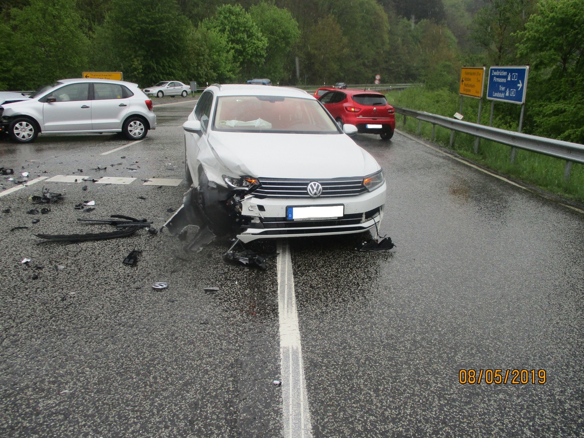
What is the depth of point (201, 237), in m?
5.328
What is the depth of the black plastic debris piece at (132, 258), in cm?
489.1
